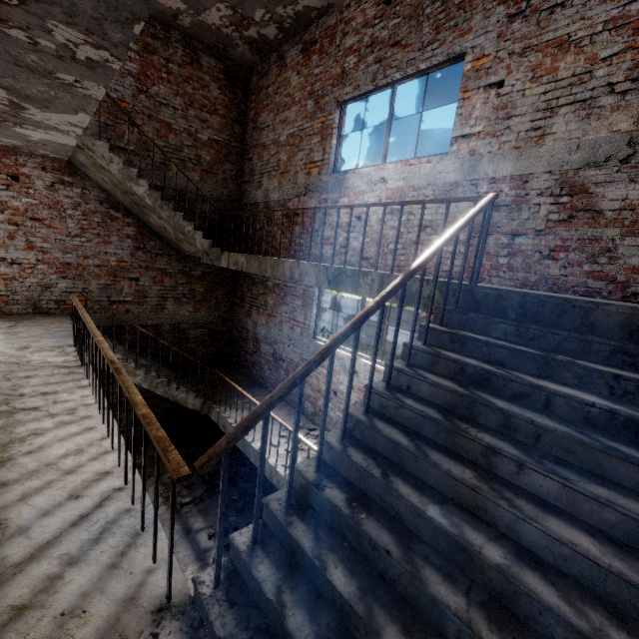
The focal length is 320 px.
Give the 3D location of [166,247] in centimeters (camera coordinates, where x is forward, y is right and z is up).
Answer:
(825, -396, 187)

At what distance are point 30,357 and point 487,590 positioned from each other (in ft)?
19.2

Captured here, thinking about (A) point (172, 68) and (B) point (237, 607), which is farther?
(A) point (172, 68)

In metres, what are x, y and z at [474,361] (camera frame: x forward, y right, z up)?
(2.19, 1.07, -0.29)

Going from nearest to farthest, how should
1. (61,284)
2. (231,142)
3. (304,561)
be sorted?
(304,561), (61,284), (231,142)

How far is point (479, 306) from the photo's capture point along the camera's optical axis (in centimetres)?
268

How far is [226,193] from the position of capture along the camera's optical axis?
8969 mm

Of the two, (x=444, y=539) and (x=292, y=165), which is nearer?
(x=444, y=539)

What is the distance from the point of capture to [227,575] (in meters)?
1.71

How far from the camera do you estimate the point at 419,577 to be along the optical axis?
1.37 m

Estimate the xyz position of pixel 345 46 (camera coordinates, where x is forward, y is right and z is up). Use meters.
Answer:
(6.08, 0.50, 5.20)

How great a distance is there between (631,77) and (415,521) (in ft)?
15.3

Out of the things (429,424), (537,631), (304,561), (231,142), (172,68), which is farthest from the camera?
(231,142)

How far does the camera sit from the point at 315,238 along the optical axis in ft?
22.7

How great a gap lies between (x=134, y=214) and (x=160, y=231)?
28.9 inches

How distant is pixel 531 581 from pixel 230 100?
10.5 m

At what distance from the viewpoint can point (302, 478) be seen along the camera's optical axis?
195cm

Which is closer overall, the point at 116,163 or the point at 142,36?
the point at 116,163

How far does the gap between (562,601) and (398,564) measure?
1.96 feet

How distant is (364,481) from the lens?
6.03ft

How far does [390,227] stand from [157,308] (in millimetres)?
6374

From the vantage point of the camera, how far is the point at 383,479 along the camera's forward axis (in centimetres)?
175

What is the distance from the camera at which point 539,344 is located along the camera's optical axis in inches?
86.7
